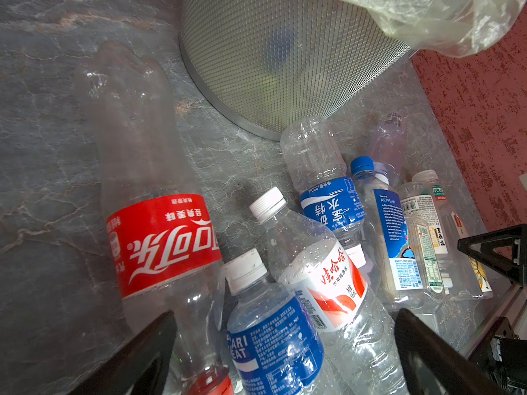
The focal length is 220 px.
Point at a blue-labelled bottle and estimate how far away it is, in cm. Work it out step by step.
Position in the image: (277, 353)
Edge pixels: (229, 349), (308, 316)
Size in the image = √((308 − 229)² + (349 − 316)²) = 86 px
True size ≈ 5.7 cm
Distance from the camera = focal length × true size ÷ size in the image = 220 × 5.7 ÷ 86 = 14.6 cm
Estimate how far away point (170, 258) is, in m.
0.129
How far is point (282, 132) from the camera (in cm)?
27.1
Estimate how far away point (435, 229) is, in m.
0.323
